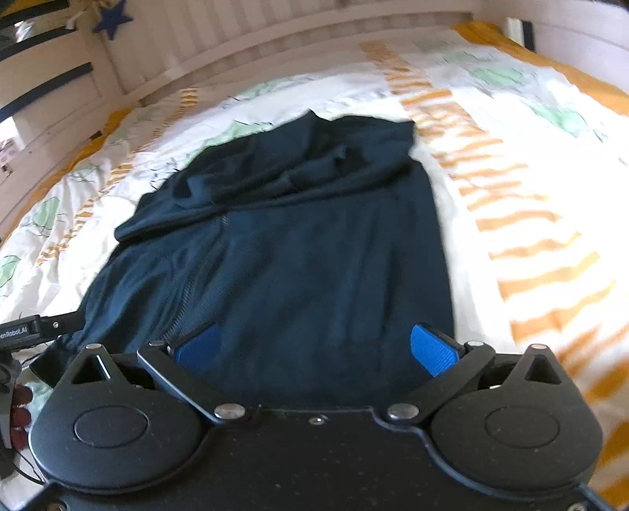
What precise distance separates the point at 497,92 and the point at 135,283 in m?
0.641

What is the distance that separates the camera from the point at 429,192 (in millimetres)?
250

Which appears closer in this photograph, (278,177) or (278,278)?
(278,278)

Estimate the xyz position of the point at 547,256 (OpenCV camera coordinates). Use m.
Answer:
(0.175, 0.000, 0.174)

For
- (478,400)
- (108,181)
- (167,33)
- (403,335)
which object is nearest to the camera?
(478,400)

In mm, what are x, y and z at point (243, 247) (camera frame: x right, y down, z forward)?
(-69, -9, 265)

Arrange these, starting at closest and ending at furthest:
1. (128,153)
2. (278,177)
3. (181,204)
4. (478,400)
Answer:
(478,400)
(278,177)
(181,204)
(128,153)

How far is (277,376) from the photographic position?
16.7cm

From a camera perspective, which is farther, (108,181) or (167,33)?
(167,33)

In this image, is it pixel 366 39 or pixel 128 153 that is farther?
pixel 366 39

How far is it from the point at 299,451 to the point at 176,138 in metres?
0.856

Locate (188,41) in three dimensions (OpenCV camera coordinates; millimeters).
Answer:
(-615, -1014, 1004)

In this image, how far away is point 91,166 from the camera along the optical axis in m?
0.761

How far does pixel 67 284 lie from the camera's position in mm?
353

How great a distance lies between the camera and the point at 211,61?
1.067 m

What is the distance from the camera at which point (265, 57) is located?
3.544ft

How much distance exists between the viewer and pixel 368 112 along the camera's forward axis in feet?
1.523

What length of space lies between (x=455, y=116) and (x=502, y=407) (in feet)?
1.428

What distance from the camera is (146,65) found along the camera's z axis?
3.485 feet

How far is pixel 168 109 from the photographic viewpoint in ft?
3.495

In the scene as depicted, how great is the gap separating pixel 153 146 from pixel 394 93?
73.9 centimetres

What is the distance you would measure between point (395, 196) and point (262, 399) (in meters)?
0.204

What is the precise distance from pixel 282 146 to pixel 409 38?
98.9cm
